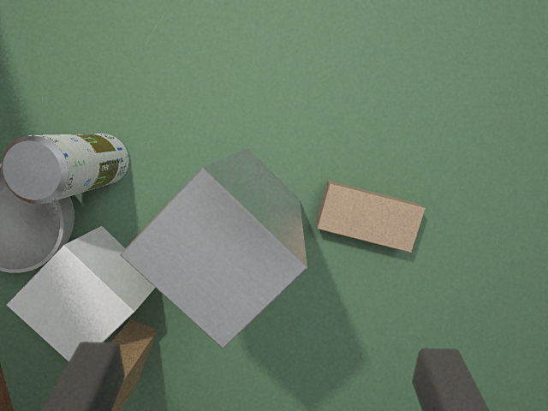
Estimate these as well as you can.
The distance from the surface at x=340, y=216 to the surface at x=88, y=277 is 25 cm.
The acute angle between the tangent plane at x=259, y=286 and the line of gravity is 90°.
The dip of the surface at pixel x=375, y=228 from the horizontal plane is 0°.
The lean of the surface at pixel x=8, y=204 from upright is 47°.
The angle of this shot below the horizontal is 80°.
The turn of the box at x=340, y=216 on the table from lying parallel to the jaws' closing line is 13°.
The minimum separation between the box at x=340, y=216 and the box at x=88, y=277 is 18 cm.
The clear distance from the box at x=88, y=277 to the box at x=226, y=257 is 11 cm.
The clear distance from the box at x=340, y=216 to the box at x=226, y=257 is 2 cm.
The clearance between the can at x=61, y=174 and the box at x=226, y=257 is 8 cm.
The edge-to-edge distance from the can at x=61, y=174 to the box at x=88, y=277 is 5 cm.
